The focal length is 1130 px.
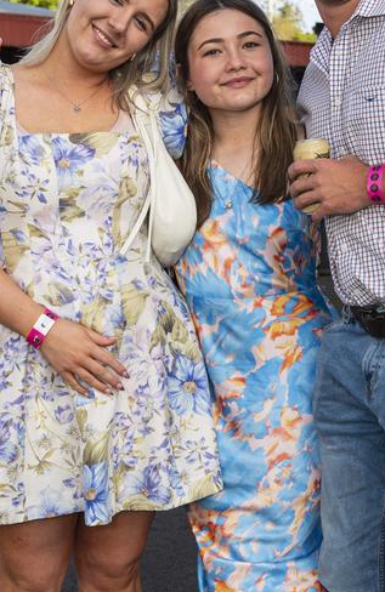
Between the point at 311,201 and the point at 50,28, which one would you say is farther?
the point at 50,28

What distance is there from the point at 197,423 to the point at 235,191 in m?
0.53

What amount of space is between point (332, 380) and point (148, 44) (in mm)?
876

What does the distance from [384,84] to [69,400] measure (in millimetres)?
933

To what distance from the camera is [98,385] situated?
241cm

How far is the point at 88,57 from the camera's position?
251 centimetres

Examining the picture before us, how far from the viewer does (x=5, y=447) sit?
2.43m

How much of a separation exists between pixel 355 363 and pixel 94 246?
617mm

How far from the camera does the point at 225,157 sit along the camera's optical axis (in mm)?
2607

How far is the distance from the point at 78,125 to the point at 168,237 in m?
0.31

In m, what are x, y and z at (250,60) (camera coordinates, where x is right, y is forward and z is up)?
(0.13, 2.56, 0.52)

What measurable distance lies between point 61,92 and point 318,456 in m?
1.00

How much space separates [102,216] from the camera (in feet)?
8.13

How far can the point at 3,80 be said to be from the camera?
2469 millimetres

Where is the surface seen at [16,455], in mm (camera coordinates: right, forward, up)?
(-376, 2434, -342)

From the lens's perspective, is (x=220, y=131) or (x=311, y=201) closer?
(x=311, y=201)

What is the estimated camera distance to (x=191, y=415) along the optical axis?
8.32 feet

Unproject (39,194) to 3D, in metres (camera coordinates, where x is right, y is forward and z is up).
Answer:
(-0.32, 2.42, 0.21)

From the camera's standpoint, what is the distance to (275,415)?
100 inches

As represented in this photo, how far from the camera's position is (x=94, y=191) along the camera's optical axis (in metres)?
2.46
